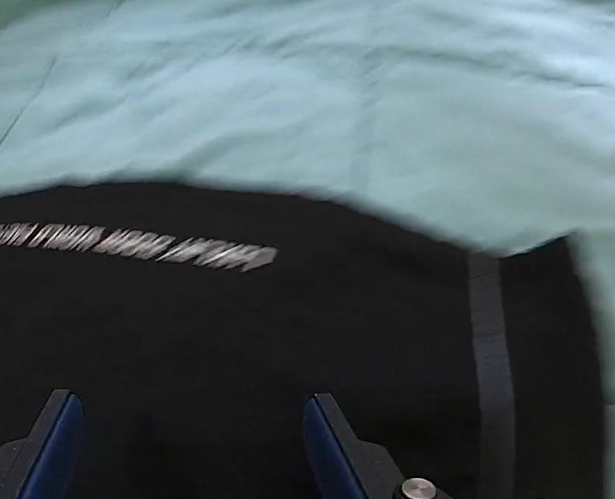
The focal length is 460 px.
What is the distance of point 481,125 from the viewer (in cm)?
35.6

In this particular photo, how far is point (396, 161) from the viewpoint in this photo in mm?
337

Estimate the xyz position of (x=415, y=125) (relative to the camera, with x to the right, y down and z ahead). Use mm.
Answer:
(91, -100, 361)

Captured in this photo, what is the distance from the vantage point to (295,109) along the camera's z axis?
0.380m

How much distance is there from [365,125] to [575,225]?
0.181 meters

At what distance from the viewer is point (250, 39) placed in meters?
0.454

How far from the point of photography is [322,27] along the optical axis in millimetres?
459

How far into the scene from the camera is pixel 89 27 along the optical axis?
19.92 inches

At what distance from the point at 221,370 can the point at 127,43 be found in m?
0.450

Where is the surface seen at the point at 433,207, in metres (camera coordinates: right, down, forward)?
(0.088, -0.029, 0.309)

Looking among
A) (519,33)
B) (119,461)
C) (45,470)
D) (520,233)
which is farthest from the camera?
(519,33)

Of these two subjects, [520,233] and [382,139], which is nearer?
[520,233]

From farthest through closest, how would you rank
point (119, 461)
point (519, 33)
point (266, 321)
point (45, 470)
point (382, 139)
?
point (519, 33) → point (382, 139) → point (266, 321) → point (119, 461) → point (45, 470)

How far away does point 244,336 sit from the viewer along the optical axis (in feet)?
0.581

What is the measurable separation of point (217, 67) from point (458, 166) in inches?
9.87

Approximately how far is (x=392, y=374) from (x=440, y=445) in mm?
34

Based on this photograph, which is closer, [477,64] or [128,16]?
[477,64]

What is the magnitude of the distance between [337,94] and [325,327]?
0.873 ft

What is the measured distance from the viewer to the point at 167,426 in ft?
0.494

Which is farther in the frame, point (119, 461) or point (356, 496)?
point (119, 461)

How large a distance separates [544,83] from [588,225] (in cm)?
17.3

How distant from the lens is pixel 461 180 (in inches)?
12.64

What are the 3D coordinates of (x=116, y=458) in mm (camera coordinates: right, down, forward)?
(-65, 75, 142)
